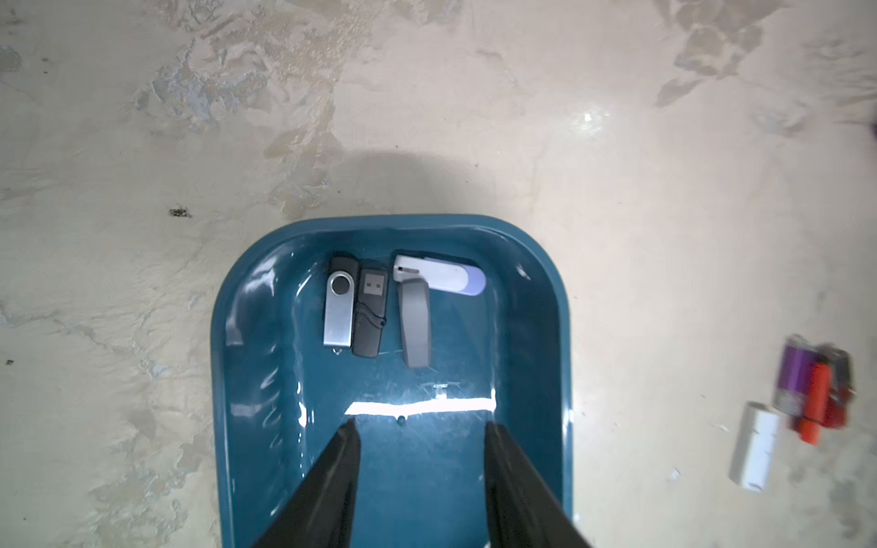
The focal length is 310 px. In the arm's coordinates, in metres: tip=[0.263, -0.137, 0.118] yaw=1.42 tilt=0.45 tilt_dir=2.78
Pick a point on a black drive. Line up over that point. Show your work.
Black drive: at (369, 313)
Spot straight below the gripper: (411, 347)
Gap right in the image ~ -0.025 m
Gap up in the image ~ 0.020 m
Image right, in the arm's axes = (cos(yaw), sin(yaw)) = (cos(1.42), sin(1.42)) = (0.150, 0.989)
Image up, in the arm's axes = (-sin(yaw), cos(yaw)) = (-0.989, 0.150)
Move = gap right * image right + gap up * image up = -0.025 * (0.150, 0.989) + 0.020 * (-0.989, 0.150) = (-0.024, -0.022) m
Target = tip + move = (0.263, -0.137) + (-0.024, -0.022) = (0.239, -0.159) m
Distance to move = sqrt((-0.024)**2 + (-0.022)**2) = 0.033 m
Lined up before moving (within 0.02 m)? 0.033 >= 0.02, so no
